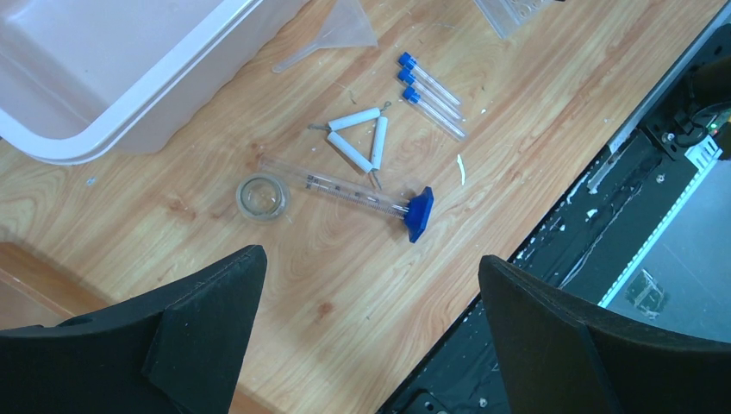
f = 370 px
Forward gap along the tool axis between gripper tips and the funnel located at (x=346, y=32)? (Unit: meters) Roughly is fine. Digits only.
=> 0.30
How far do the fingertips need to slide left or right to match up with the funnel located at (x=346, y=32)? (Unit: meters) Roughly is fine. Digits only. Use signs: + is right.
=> -0.03
